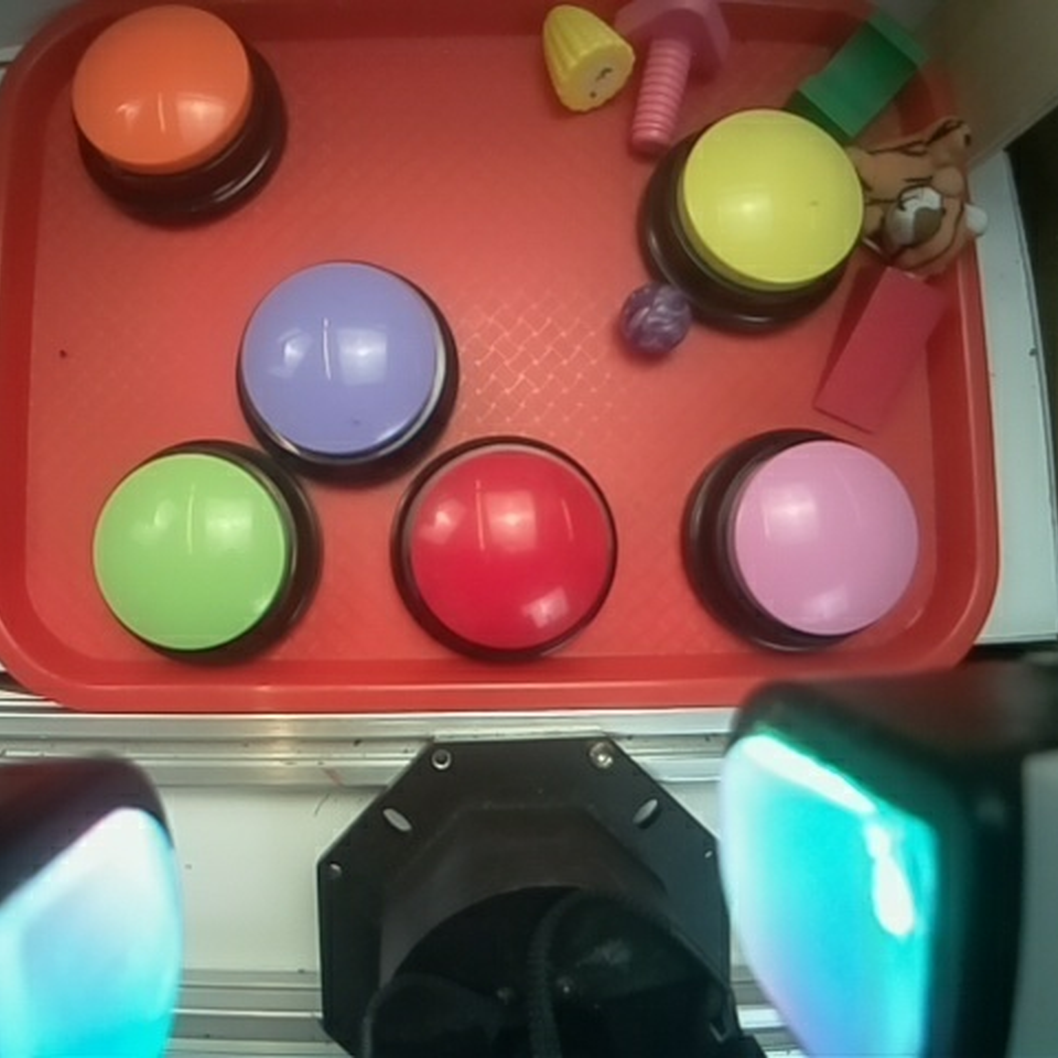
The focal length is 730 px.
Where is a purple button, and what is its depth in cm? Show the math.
Location: (349, 362)
Endpoints: (239, 364), (446, 364)
Size in pixels = 446 - 239 = 207 px
True size: about 7.6 cm
Depth = focal length * true size / size in pixels = 730 * 7.6 / 207 = 26.8 cm
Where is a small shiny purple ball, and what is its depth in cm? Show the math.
Location: (653, 320)
Endpoints: (628, 345), (683, 291)
Size in pixels = sqrt((683 - 628)^2 + (345 - 291)^2) = 77 px
True size: about 2.8 cm
Depth = focal length * true size / size in pixels = 730 * 2.8 / 77 = 26.5 cm
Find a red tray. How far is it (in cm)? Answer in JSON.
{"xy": [29, 289], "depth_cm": 29.3}
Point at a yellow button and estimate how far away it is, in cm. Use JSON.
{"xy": [770, 201], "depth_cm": 26.0}
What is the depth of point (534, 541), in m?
0.256
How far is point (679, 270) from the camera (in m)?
0.280
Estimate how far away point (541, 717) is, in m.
0.280
